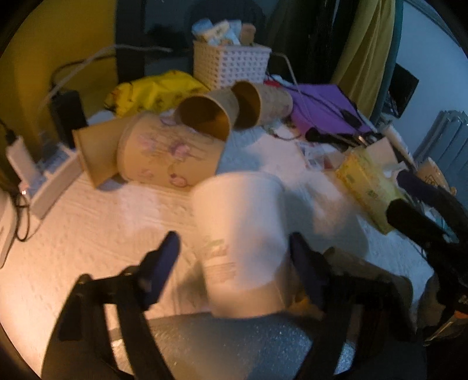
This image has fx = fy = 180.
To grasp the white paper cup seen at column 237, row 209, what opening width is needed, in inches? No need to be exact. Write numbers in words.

Two inches.

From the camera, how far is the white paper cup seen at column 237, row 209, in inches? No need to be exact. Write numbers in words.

Four inches.

